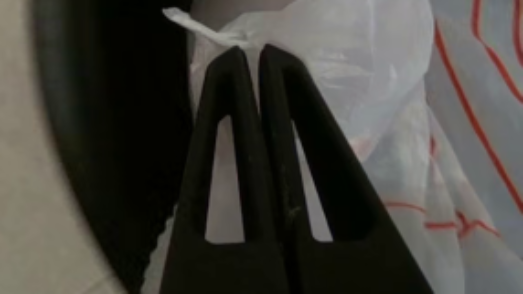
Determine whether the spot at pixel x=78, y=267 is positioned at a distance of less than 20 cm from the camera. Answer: No.
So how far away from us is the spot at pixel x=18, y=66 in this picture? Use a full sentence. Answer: Looking through the camera, the spot at pixel x=18, y=66 is about 36.9 cm away.
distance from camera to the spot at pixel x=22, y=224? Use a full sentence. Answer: The spot at pixel x=22, y=224 is at a depth of 39.2 cm.
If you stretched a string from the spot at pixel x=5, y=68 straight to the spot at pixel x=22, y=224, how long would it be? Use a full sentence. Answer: The 3D distance between the spot at pixel x=5, y=68 and the spot at pixel x=22, y=224 comes to 10.7 cm.
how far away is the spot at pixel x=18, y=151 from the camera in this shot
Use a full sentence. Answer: From where the picture was taken, the spot at pixel x=18, y=151 is about 38.2 cm away.
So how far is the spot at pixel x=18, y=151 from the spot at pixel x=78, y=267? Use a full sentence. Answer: As the crow flies, the spot at pixel x=18, y=151 to the spot at pixel x=78, y=267 is 9.1 cm.
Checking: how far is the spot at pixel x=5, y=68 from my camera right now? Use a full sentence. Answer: The spot at pixel x=5, y=68 lies at roughly 36.7 cm from the camera.
